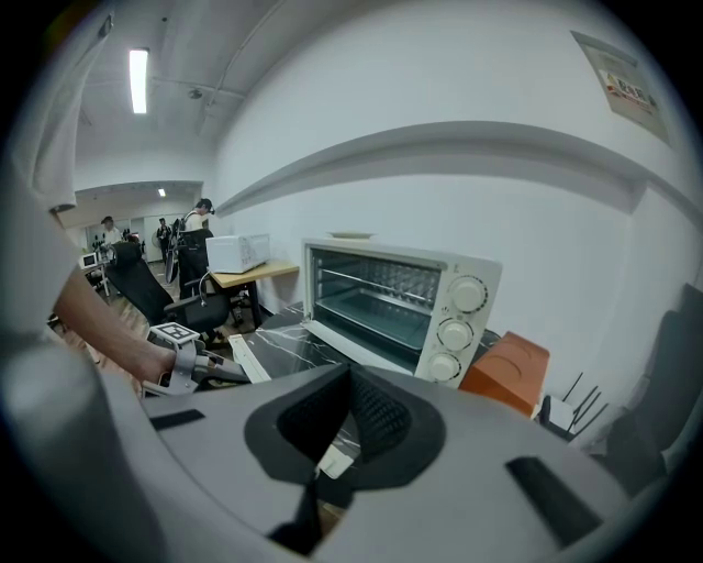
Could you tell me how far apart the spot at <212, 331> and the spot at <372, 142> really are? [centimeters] Somewhere around 176.4 centimetres.
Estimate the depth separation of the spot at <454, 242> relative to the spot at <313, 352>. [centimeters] The spot at <454, 242> sits 26.1 centimetres further back.
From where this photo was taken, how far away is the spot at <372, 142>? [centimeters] Approximately 66.8 centimetres.
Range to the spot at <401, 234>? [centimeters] About 78.1 centimetres.
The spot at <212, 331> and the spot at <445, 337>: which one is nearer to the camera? The spot at <445, 337> is nearer the lens.
